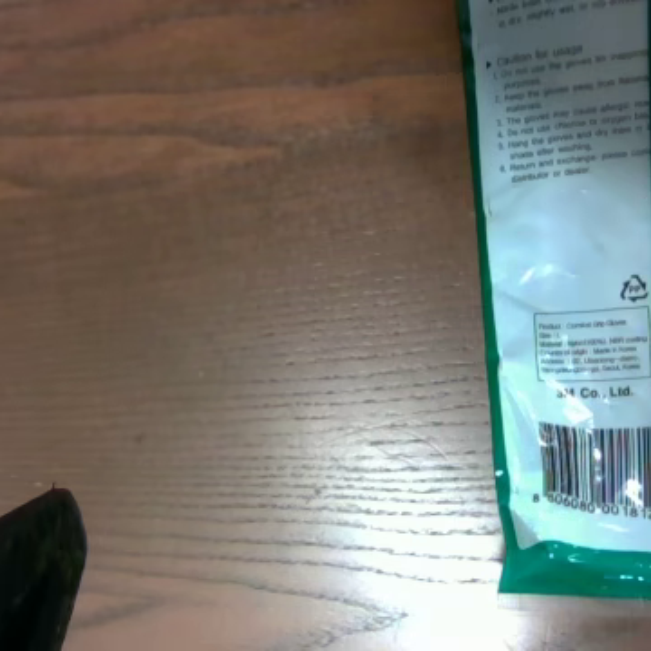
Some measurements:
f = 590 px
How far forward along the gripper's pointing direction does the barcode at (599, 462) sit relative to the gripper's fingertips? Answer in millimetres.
About 83 millimetres
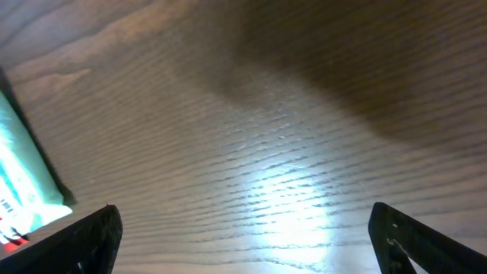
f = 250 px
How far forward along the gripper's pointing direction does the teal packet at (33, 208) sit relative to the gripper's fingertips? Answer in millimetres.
About 93 millimetres
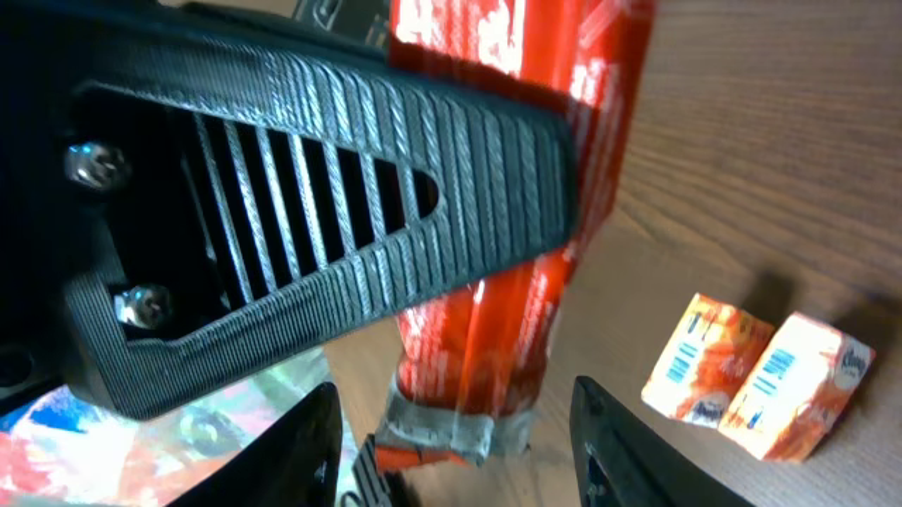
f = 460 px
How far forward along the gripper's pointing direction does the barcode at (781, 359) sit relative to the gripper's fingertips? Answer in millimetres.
About 114 millimetres
